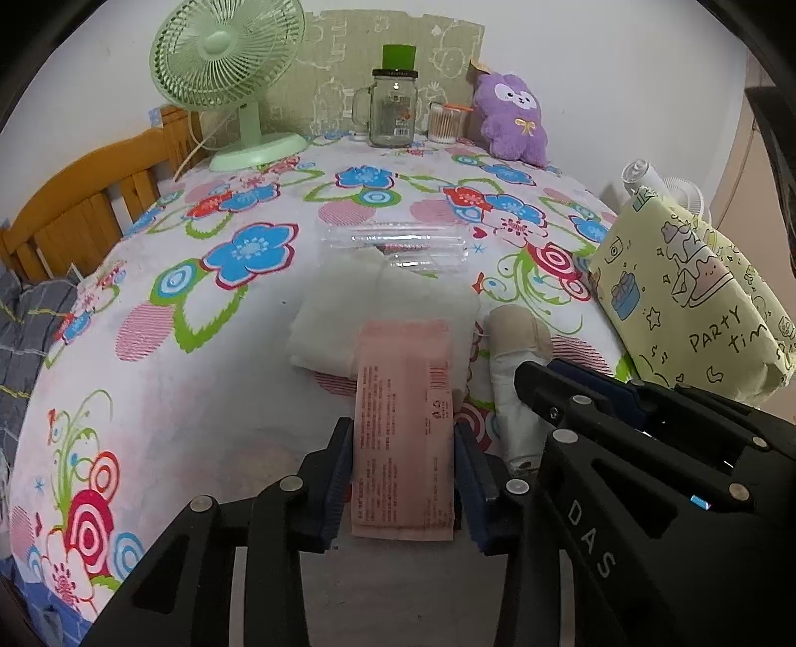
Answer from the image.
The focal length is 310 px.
Please provide the camera-relative position of the pink packet as an (x, y, z) triple in metres, using the convention x right, y down, z forward.
=> (0.000, 0.053, 0.103)
